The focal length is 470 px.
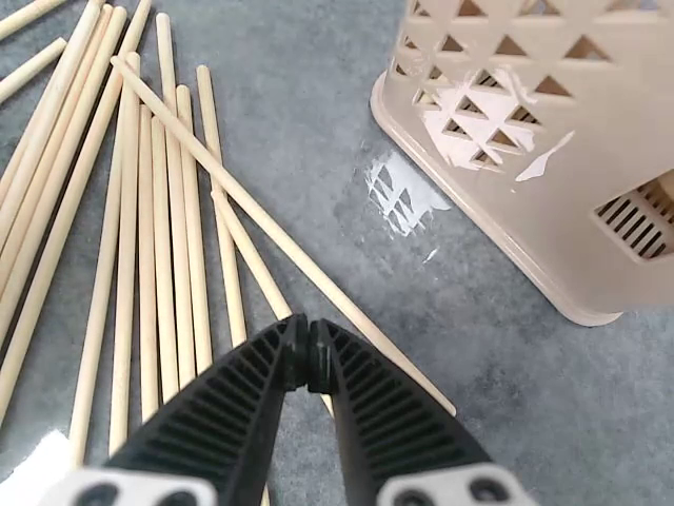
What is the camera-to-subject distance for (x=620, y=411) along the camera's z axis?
0.195m

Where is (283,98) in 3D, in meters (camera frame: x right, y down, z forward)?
(-0.028, -0.069, 0.210)

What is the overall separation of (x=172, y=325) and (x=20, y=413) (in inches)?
2.38

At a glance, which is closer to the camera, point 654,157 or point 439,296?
point 654,157

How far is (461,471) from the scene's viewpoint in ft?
0.241

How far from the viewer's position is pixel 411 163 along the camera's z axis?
21.0 cm

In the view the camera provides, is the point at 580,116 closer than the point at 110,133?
Yes

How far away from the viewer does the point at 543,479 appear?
186mm

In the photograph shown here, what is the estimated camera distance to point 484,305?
199 mm

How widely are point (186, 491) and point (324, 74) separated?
0.187 metres

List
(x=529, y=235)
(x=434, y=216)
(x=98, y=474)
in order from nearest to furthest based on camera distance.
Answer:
(x=98, y=474) < (x=529, y=235) < (x=434, y=216)

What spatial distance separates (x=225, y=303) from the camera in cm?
18.8

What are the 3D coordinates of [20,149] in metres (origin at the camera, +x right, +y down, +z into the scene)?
(-0.130, -0.042, 0.190)

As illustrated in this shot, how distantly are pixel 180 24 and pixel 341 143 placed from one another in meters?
0.090

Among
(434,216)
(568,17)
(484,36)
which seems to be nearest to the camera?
(568,17)

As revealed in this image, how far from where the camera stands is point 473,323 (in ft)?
0.646

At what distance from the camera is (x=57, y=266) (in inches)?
7.26

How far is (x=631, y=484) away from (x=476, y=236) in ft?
0.380

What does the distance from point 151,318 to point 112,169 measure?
0.209ft

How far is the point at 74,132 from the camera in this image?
7.62 inches

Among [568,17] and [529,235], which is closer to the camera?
[568,17]

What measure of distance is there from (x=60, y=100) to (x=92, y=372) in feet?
0.364

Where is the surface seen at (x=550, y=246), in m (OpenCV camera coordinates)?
(0.077, -0.003, 0.180)
